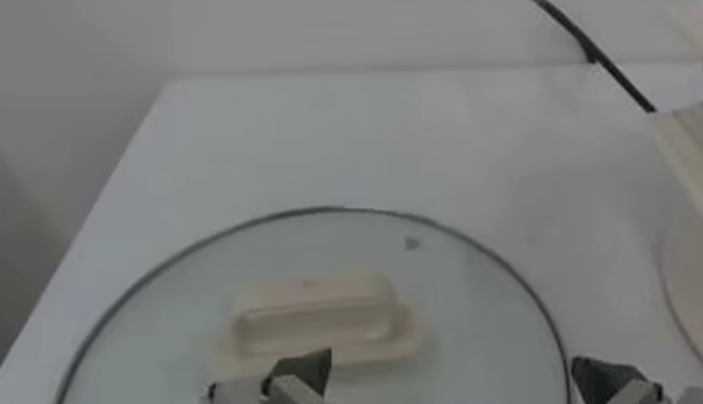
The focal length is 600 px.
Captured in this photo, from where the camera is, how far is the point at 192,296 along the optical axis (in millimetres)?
389

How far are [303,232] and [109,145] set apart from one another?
36.3 centimetres

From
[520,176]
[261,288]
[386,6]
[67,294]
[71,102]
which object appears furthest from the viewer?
[71,102]

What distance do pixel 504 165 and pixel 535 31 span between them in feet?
0.655

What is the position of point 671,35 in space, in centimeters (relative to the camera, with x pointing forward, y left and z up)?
(59.6, -33.7, 17.6)

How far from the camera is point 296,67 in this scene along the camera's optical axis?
0.632 metres

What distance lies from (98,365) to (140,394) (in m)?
0.037

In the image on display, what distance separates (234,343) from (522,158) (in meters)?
0.285

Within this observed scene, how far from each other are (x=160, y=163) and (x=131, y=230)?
0.083 m

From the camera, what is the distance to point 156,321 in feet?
1.234

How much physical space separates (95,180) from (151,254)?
330 mm

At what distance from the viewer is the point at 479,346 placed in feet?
1.109

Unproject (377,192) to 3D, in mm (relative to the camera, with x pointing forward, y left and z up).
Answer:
(462, -21, 7)

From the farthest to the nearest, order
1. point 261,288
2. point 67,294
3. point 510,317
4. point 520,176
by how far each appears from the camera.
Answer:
1. point 520,176
2. point 67,294
3. point 510,317
4. point 261,288

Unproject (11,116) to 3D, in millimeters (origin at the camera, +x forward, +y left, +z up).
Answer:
(674, 355, 89)

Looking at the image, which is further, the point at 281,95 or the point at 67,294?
the point at 281,95

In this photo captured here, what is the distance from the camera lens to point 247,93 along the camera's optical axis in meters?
0.601

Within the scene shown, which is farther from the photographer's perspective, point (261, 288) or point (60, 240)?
point (60, 240)

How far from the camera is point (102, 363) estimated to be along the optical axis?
0.356 metres

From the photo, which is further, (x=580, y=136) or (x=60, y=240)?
(x=60, y=240)

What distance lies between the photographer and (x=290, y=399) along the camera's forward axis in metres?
0.162

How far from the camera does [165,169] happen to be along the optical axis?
1.677ft

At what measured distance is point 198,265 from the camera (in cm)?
41.1
